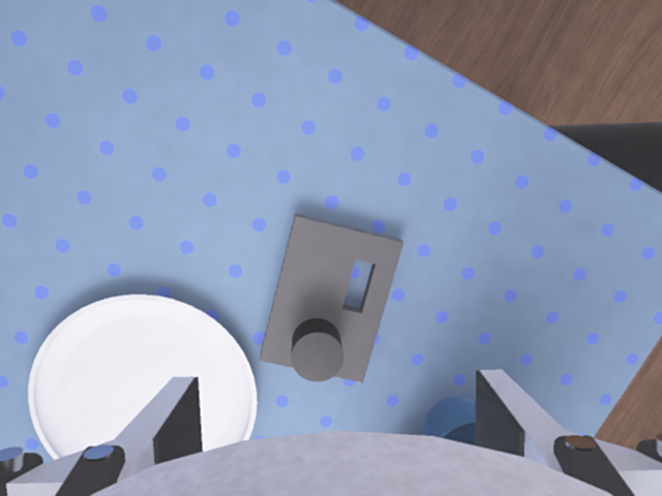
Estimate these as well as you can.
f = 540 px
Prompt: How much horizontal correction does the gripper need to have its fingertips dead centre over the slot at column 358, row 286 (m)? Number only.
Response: 0.038

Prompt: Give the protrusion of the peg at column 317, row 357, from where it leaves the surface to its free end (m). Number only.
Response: 0.025

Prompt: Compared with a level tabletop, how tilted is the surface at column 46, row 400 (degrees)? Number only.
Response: 26

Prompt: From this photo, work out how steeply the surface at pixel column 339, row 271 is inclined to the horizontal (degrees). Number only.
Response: 0

